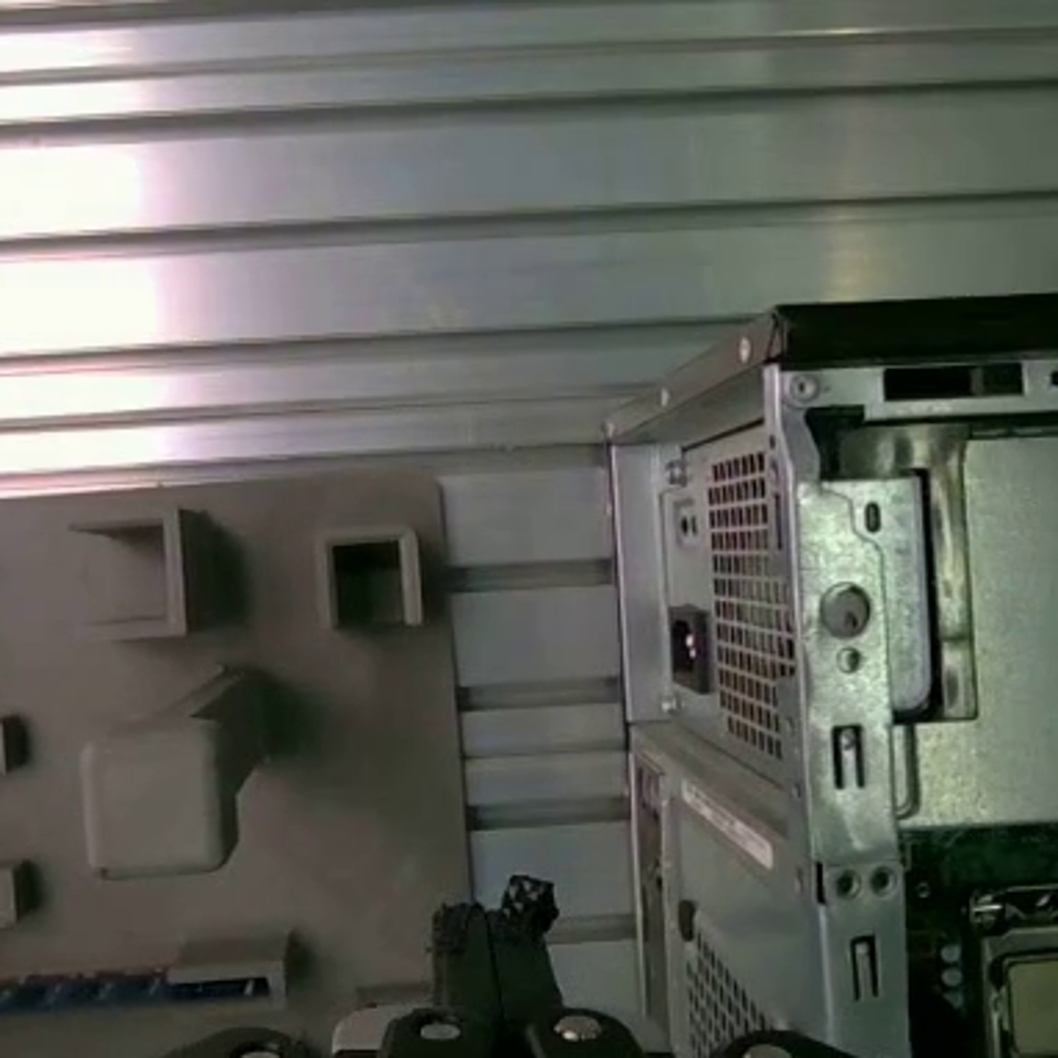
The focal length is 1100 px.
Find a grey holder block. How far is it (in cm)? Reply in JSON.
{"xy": [164, 779], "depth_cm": 22.1}
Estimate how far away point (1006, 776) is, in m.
0.21
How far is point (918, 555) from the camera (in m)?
0.20
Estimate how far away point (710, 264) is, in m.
0.37
